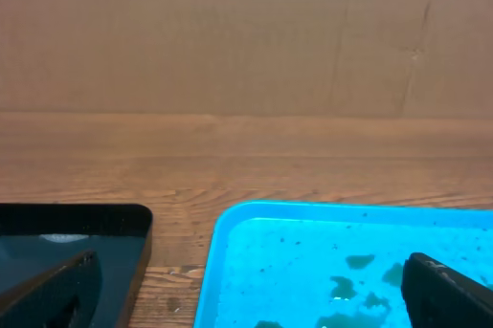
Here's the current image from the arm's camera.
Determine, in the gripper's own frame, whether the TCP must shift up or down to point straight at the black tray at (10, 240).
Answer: Move down.
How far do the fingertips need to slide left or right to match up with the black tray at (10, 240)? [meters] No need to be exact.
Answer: Probably 0.24 m to the left.
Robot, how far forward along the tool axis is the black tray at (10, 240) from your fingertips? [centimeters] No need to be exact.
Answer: Approximately 17 cm.
